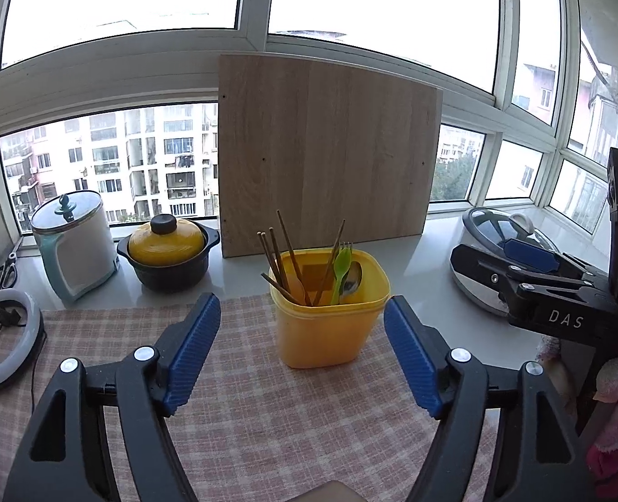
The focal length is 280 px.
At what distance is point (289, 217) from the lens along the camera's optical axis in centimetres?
59.2

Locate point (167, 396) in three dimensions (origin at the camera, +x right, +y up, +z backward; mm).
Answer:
(-40, -43, -66)

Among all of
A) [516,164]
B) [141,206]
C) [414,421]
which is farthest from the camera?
[516,164]

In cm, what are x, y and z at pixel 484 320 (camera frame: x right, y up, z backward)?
(36.3, -15.1, -48.8)

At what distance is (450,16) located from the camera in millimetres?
553

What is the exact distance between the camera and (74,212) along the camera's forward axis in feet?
1.219

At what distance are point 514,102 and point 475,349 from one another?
99.7 centimetres

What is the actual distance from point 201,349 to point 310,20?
2.215ft

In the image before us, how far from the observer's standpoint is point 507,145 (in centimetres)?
94.7

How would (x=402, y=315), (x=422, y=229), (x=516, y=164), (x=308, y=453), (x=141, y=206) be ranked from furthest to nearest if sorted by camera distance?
(x=516, y=164)
(x=422, y=229)
(x=141, y=206)
(x=308, y=453)
(x=402, y=315)

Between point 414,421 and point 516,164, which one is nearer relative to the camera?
point 414,421

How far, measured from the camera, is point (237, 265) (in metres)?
0.563

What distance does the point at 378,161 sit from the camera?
609mm

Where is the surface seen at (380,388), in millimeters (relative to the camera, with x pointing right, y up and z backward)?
(103, -200, -361)

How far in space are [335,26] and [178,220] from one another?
56.7 centimetres

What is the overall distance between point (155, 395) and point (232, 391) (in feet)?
1.025

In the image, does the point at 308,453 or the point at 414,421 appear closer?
the point at 308,453

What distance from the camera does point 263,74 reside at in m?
0.435

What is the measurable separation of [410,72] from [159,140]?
0.657 meters

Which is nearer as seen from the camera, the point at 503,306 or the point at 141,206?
the point at 503,306

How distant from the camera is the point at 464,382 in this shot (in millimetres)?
69

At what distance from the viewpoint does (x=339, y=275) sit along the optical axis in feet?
1.278

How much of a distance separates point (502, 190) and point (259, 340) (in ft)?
4.248
